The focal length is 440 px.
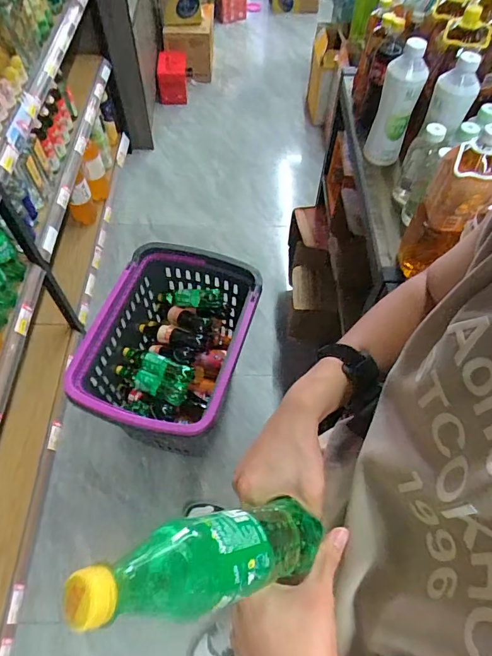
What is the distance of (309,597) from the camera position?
0.355m

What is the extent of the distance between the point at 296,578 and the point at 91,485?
1.281m

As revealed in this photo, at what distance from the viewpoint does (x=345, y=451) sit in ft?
1.642

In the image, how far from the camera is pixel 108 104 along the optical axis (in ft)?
6.866

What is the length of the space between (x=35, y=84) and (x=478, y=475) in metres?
1.547

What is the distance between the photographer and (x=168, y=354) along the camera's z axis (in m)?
1.451

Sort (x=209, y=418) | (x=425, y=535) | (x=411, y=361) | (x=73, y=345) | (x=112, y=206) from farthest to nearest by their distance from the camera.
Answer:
(x=112, y=206) → (x=73, y=345) → (x=209, y=418) → (x=411, y=361) → (x=425, y=535)

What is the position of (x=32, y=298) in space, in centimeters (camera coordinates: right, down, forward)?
(-63.3, -8.7, 130.3)

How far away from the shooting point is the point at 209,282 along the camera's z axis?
5.007ft

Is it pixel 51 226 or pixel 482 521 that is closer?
pixel 482 521

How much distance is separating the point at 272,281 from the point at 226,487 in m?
1.063

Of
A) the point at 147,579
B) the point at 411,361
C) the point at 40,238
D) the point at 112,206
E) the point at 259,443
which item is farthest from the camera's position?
the point at 112,206

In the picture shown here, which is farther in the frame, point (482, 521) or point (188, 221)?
point (188, 221)

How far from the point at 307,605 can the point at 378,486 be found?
114 millimetres

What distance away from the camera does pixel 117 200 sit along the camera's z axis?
7.137ft

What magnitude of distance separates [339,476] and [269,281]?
5.768 ft

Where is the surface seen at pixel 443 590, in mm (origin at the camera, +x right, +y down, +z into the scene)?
(138, 183, 307)

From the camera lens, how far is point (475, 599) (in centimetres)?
27.4

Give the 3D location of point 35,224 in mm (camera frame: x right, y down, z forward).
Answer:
(-675, -331, 1409)

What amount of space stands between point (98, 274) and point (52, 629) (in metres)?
1.285

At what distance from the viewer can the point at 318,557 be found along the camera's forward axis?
0.377 meters

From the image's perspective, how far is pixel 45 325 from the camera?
170.6 cm

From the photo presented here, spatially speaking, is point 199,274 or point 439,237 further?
point 199,274
